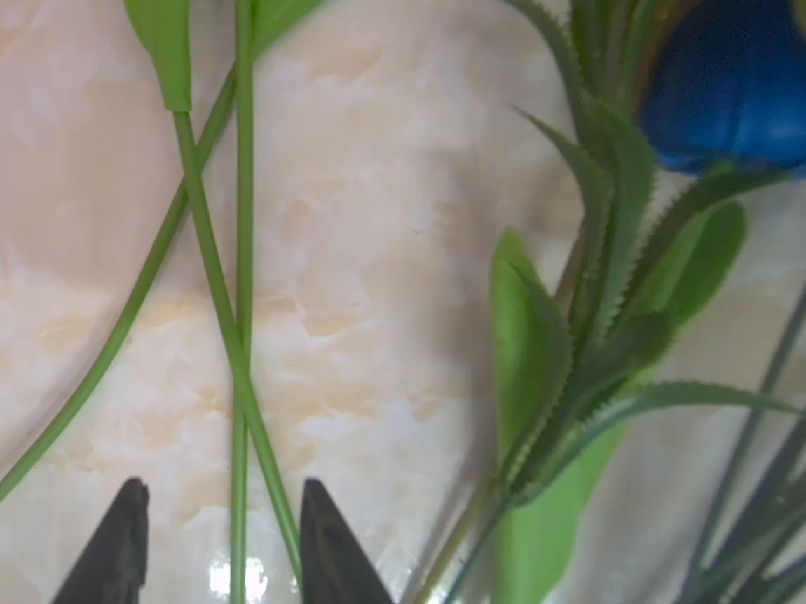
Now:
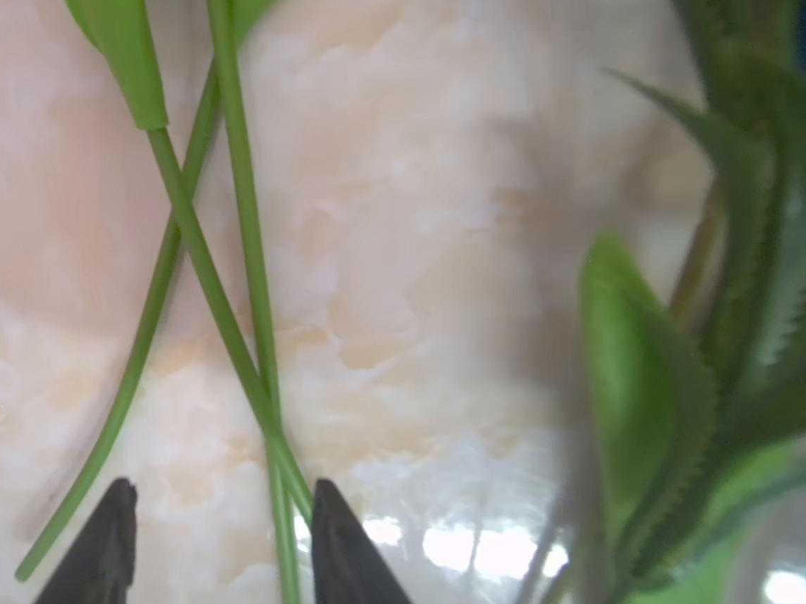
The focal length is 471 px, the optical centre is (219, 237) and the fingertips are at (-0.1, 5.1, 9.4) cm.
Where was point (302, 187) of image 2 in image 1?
[289, 180]
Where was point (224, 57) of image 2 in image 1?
[243, 65]
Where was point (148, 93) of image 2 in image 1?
[178, 81]
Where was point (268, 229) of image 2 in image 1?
[258, 209]
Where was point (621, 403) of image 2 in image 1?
[512, 360]
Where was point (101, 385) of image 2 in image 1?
[93, 332]
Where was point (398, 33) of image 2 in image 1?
[375, 72]
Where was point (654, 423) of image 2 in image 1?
[533, 380]
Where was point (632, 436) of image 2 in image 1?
[518, 388]
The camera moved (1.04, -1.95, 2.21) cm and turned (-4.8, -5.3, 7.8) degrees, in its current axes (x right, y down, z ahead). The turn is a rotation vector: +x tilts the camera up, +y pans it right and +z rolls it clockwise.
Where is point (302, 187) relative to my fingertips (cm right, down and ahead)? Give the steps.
Match in image 1: (289, 180)
Lens distortion: small
With the camera's turn undone = (289, 180) rotated by (4.8, 5.3, -7.8) degrees = (324, 126)
Parallax in y = 126 - 187 = -61 px
Pixels from centre = 126 - 237 = -111 px
Depth = (focal length × move down - pixels from centre × move ahead) / parallax = (471 × (-1.95) - (-111) × 2.21) / (-61) = (-918.45 - (-245.31)) / (-61) = -673.14 / (-61) = 11.0 cm
Right of the camera = (x - centre x) × depth / focal length = (302 - 219) × 11.0 / 471 = 1.9 cm
Down from the camera = (y - centre y) × depth / focal length = (187 - 237) × 11.0 / 471 = -1.2 cm
Offset = (right, down, depth) - fingertips = (1.9, -1.2, 11.0) - (-0.1, 5.1, 9.4) = (2.0, -6.3, 1.6) cm
Would closing now pinch that exact spot? no
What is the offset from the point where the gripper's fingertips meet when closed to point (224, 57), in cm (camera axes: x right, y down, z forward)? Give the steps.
Match in image 1: (243, 65)
Lens distortion: small
With the camera's turn undone = (243, 65) rotated by (4.8, 5.3, -7.8) degrees = (261, 13)
Parallax in y = 13 - 57 = -44 px
Pixels from centre = 13 - 237 = -224 px
Depth = (focal length × move down - pixels from centre × move ahead) / parallax = (471 × (-1.95) - (-224) × 2.21) / (-44) = (-918.45 - (-495.04)) / (-44) = -423.41 / (-44) = 9.6 cm
Right of the camera ≈ 0.1 cm
Down from the camera ≈ -3.4 cm
Offset = (right, down, depth) - fingertips = (0.1, -3.4, 9.6) - (-0.1, 5.1, 9.4) = (0.2, -8.5, 0.2) cm
Would closing now pinch that exact spot? no
